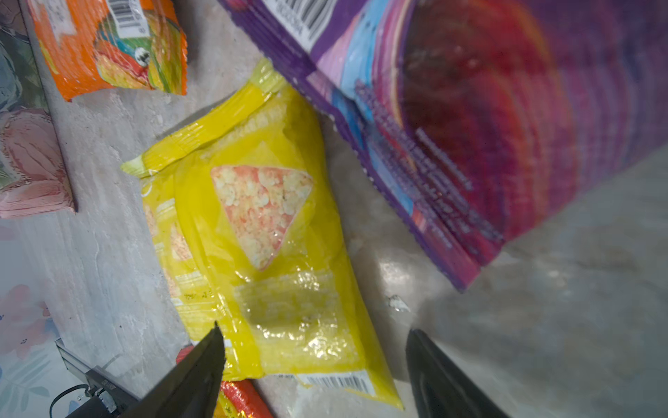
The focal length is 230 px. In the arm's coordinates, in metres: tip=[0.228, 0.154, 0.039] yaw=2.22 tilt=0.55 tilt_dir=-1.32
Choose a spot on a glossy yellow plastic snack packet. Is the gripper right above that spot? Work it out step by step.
Glossy yellow plastic snack packet: pixel (240, 206)
Spot straight below the gripper: (314, 341)
Error right in the picture ≈ -0.034 m
Error up in the picture ≈ 0.050 m
Picture right, in the arm's axes = (cos(yaw), sin(yaw)) = (cos(2.22), sin(2.22)) = (-0.605, 0.797)
Picture up, in the arm's axes = (-sin(yaw), cos(yaw)) = (-0.797, -0.605)
Move = error right * picture right + error up * picture up = -0.034 * (-0.605, 0.797) + 0.050 * (-0.797, -0.605) = (-0.019, -0.057) m
New position = tip + move = (0.228, 0.154) + (-0.019, -0.057) = (0.209, 0.097) m
Length of the move = sqrt((-0.019)^2 + (-0.057)^2) = 0.060 m
Lined up (within 0.02 m)? 0.060 >= 0.02, so no
